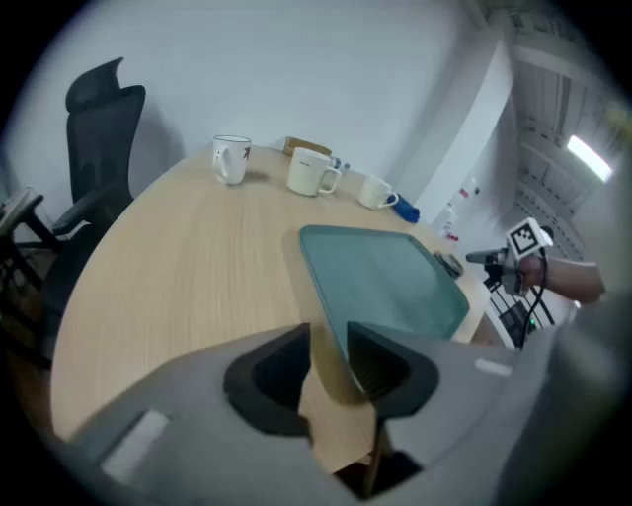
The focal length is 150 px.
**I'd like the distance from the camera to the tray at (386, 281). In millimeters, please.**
236 mm

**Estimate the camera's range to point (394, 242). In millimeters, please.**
346 mm

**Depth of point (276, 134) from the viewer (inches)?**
25.5 in

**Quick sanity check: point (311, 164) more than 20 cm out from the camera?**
Yes

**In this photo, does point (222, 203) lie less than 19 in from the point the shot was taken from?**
Yes

